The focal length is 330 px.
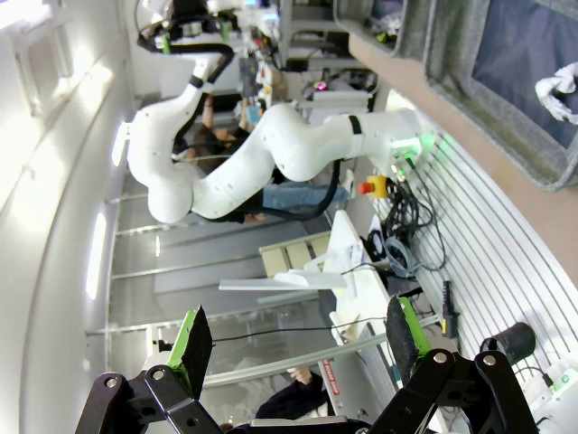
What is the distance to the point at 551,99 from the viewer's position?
0.266m

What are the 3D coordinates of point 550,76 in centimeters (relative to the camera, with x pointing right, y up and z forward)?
(32.7, 18.8, 28.3)

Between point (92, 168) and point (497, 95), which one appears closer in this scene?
point (497, 95)

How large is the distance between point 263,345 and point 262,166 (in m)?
2.381

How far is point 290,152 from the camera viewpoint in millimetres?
713

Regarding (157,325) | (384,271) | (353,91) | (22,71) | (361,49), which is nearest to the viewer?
(361,49)

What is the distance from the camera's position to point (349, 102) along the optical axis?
245.5 centimetres

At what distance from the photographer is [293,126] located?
73.0 centimetres

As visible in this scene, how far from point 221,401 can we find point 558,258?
240.3cm

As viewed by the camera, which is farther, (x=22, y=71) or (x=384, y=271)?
(x=22, y=71)

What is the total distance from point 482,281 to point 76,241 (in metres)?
2.853

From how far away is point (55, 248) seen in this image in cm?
205.1

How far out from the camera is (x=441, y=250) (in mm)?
796

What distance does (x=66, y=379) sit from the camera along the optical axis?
1.764m

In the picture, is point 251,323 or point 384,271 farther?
point 251,323

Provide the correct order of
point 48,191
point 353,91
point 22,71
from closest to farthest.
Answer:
point 22,71 < point 48,191 < point 353,91

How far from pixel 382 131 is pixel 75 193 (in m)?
2.734

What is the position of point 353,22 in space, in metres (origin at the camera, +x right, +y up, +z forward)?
(0.157, 0.482, 0.660)

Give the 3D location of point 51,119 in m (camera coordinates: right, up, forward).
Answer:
(-1.878, 0.868, 2.071)

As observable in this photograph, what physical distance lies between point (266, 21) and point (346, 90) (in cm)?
83.6

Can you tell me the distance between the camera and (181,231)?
3662 millimetres

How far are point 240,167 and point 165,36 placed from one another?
351 mm

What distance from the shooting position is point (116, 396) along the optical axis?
0.290 feet
